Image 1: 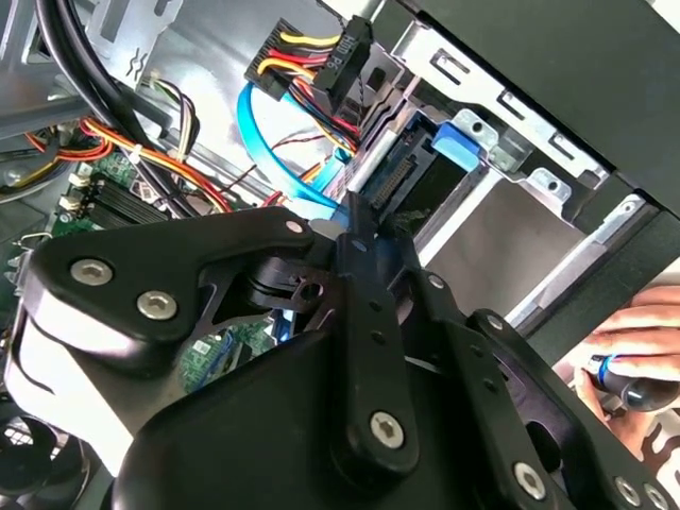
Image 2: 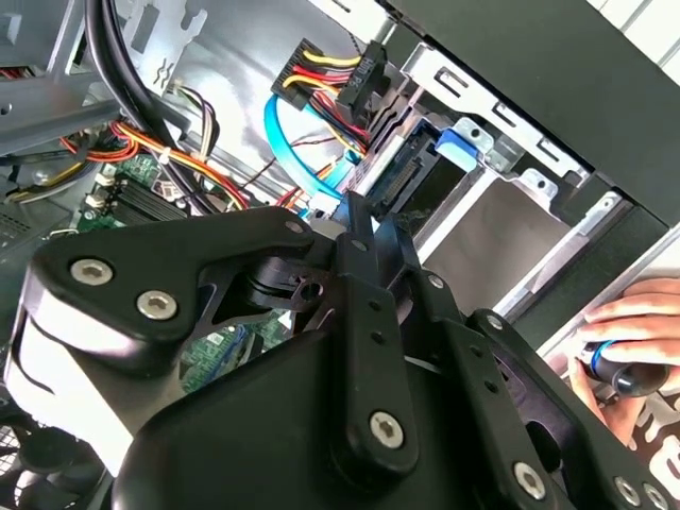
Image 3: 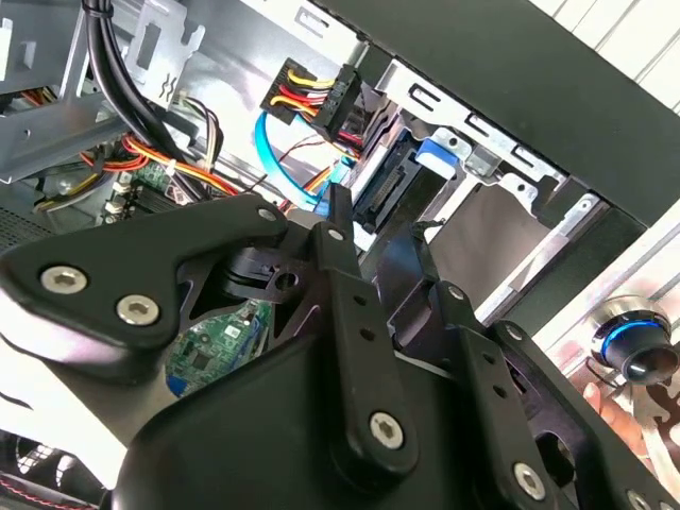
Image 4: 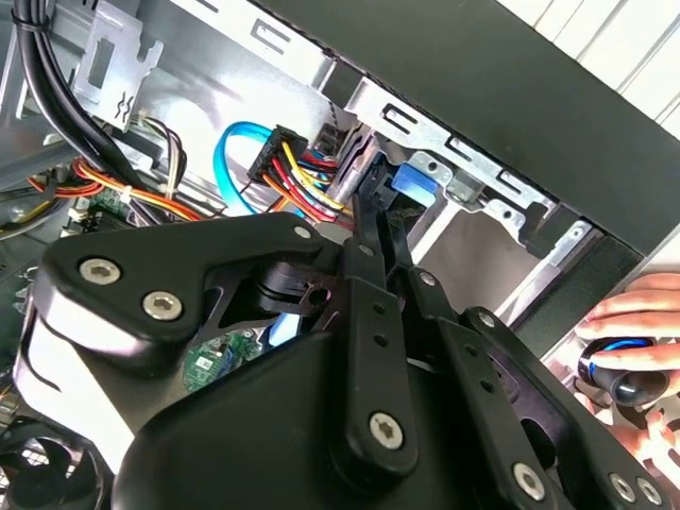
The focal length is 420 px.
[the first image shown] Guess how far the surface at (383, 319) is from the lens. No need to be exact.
About 89 mm
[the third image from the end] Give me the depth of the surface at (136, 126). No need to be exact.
About 224 mm
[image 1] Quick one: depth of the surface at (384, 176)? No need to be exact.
About 160 mm
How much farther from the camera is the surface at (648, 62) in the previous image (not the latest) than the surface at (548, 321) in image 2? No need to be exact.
114 mm
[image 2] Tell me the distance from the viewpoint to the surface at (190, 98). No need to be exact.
About 272 mm
